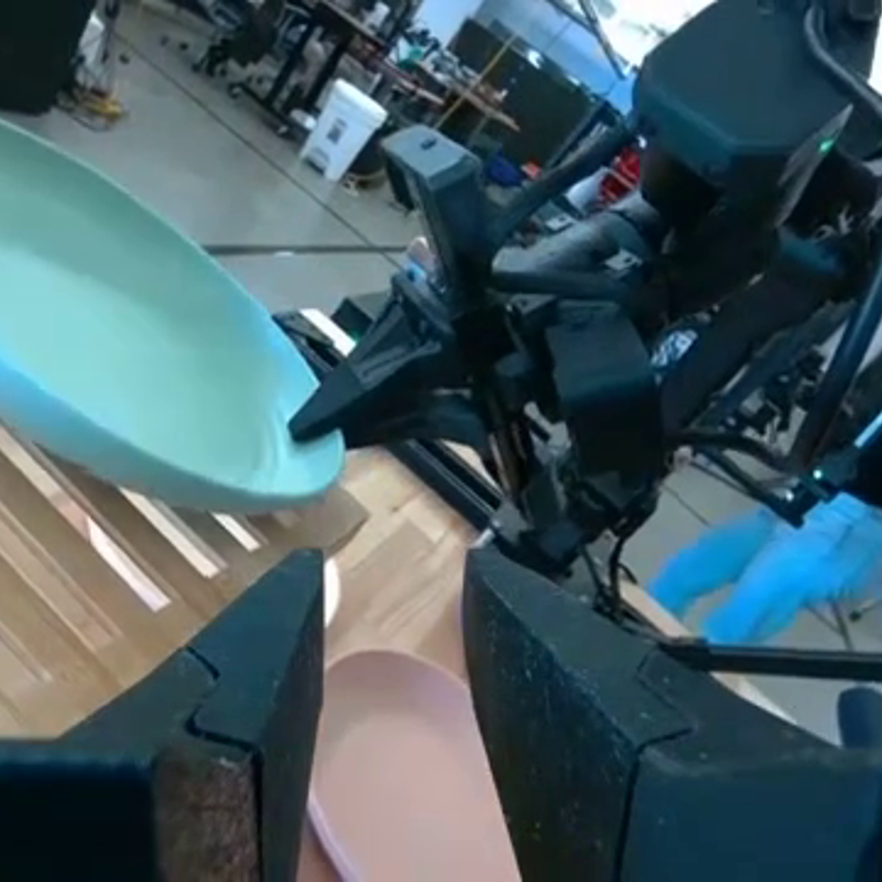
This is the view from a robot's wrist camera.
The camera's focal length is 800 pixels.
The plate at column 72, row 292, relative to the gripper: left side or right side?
left
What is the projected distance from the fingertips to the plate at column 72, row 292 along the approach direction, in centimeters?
20.5
